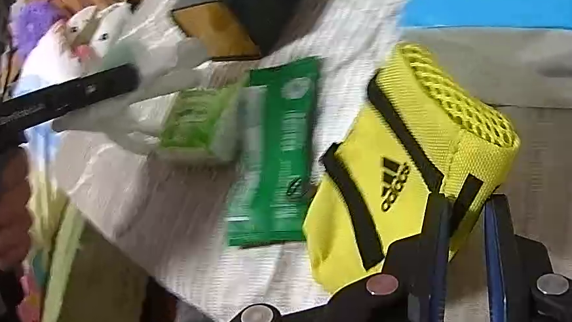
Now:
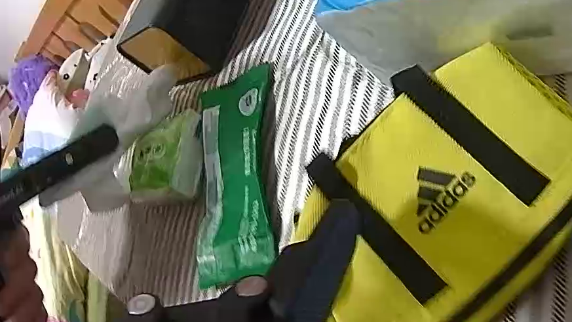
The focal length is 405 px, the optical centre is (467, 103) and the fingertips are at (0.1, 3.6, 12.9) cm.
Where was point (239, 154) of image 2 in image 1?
[279, 131]
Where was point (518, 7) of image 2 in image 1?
[558, 52]
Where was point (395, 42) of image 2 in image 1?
[457, 61]
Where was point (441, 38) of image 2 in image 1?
[493, 64]
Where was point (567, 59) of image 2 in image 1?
out of view
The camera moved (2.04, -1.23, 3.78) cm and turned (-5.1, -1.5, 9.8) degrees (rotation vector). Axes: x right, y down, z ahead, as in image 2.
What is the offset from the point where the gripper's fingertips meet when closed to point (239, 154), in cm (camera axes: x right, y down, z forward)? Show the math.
Same point in image 1: (279, 131)
Lens distortion: too large to triangulate
Estimated depth ≈ 19.2 cm
Right of the camera ≈ -12.2 cm
Down from the camera ≈ 2.7 cm
From the fingertips = (right, down, depth) − fingertips = (-12.2, 2.7, 19.2) − (0.1, 3.6, 12.9) = (-12.3, -0.9, 6.3) cm
Between the fingers? no
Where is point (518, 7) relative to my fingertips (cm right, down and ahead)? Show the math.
Same point in image 1: (558, 52)
Lens distortion: small
Corrected for the turn = (558, 52) rotated by (5.1, 1.5, -9.8) degrees = (557, -2)
Shift in x = 557 − 518 = 39 px
Pixels from centre = 557 − 467 = 90 px
Depth = (focal length × move right − pixels from centre × move ahead) ÷ shift = (405 × 2.04 − 90 × 3.78) ÷ 39 = (826.2 − 340.2) ÷ 39 = 486 ÷ 39 = 12.5 cm
Right of the camera = (x − centre x) × depth ÷ focal length = (518 − 467) × 12.5 ÷ 405 = 1.6 cm
Down from the camera = (y − centre y) × depth ÷ focal length = (7 − 103) × 12.5 ÷ 405 = -3.0 cm
From the fingertips = (right, down, depth) − fingertips = (1.6, -3.0, 12.5) − (0.1, 3.6, 12.9) = (1.5, -6.6, -0.4) cm
Between the fingers? no
